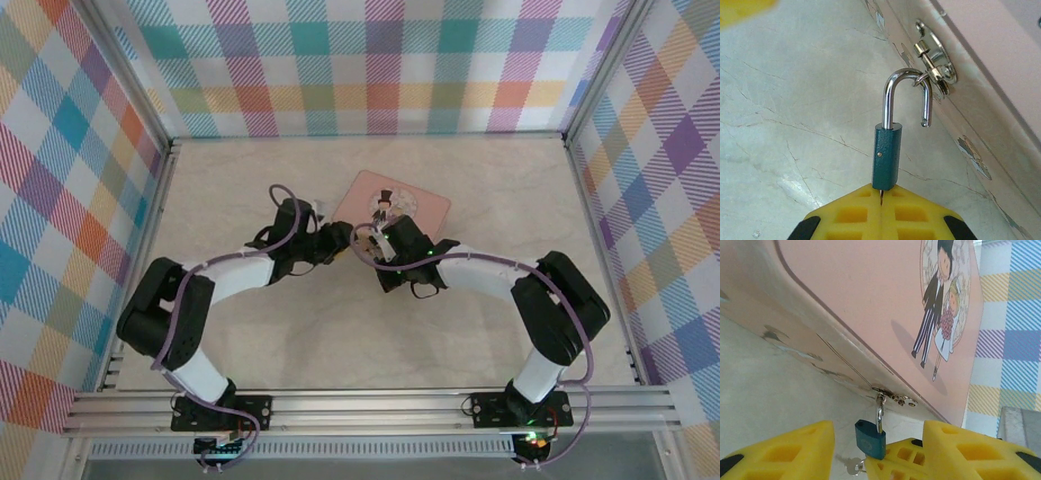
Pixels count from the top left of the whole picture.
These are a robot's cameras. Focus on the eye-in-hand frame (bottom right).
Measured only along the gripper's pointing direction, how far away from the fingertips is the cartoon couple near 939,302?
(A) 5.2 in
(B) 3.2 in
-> B
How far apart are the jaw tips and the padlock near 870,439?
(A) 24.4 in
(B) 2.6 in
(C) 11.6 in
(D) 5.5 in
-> B
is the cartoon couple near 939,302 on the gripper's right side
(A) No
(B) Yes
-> B
